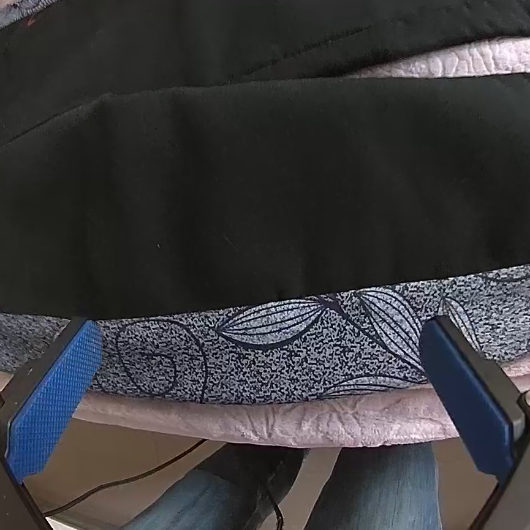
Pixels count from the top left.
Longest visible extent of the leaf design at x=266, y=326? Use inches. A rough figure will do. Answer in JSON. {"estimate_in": 2}
